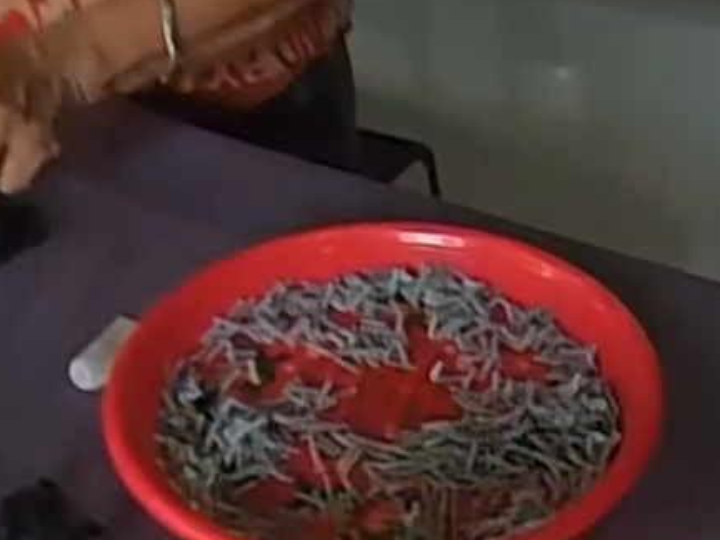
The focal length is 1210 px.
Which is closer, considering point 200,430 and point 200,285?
point 200,430

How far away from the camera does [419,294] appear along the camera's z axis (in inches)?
24.59

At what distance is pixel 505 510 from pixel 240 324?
17.9 centimetres

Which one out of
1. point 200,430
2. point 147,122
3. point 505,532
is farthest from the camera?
point 147,122

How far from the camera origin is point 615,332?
0.58m

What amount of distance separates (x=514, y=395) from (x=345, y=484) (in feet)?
0.30

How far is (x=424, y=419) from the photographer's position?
54.5cm

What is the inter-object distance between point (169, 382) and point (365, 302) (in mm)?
113

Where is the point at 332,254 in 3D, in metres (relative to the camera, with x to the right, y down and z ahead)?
(-0.014, -0.008, 0.625)

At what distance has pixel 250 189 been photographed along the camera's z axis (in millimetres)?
732

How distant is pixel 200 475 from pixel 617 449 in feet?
0.58

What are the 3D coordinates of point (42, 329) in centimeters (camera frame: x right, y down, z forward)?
(-15.9, 3.0, 62.6)

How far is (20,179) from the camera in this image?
26.18 inches

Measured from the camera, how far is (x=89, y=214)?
2.354 ft

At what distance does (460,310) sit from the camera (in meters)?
0.61

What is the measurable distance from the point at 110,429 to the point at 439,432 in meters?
0.14

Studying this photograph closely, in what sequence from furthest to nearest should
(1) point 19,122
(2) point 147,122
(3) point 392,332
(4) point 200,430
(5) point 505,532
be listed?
(2) point 147,122
(1) point 19,122
(3) point 392,332
(4) point 200,430
(5) point 505,532

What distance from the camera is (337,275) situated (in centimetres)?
63.1

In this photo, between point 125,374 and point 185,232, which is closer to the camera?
point 125,374

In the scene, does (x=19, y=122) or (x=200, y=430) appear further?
(x=19, y=122)

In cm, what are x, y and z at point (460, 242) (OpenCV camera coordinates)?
(5.2, -1.4, 63.0)

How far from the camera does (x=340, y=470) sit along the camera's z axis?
517 millimetres
